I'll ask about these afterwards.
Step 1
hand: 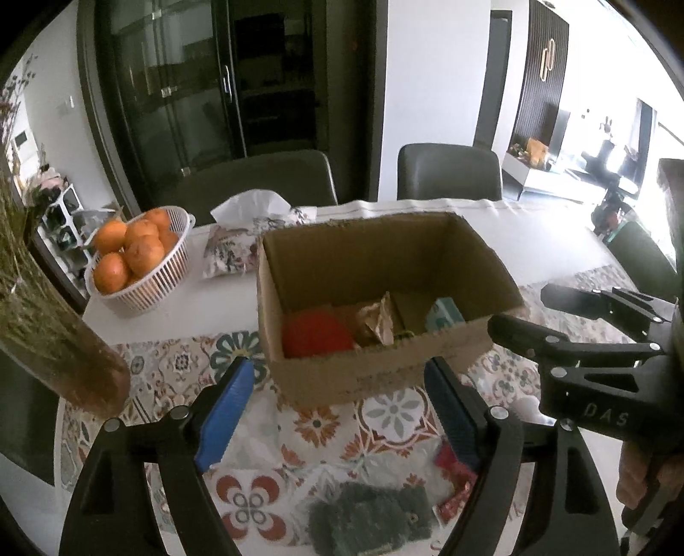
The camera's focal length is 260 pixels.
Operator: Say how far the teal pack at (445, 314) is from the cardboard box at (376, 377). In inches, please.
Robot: 5.0 inches.
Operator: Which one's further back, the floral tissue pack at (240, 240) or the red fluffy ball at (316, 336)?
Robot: The floral tissue pack.
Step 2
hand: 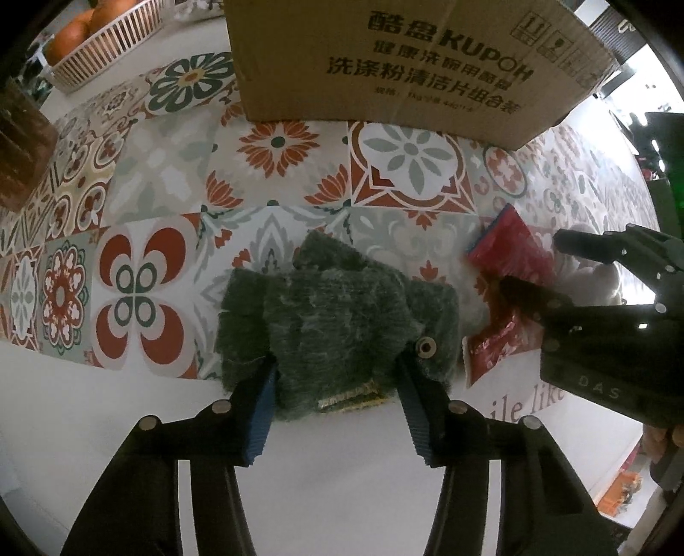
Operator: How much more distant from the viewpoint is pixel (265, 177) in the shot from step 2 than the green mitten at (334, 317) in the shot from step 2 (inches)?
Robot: 1.3 inches.
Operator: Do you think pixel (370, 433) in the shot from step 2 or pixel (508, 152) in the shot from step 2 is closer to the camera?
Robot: Pixel (370, 433) in the shot from step 2.
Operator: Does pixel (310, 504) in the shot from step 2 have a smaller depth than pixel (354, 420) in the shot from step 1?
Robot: Yes.
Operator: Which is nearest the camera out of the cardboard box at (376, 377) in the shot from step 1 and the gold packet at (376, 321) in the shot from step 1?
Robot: The cardboard box.
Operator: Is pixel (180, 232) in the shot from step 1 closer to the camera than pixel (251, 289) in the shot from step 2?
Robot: No.
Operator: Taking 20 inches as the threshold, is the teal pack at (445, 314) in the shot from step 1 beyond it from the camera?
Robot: No.
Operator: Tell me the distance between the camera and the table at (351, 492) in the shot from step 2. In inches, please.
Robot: 5.2 inches.
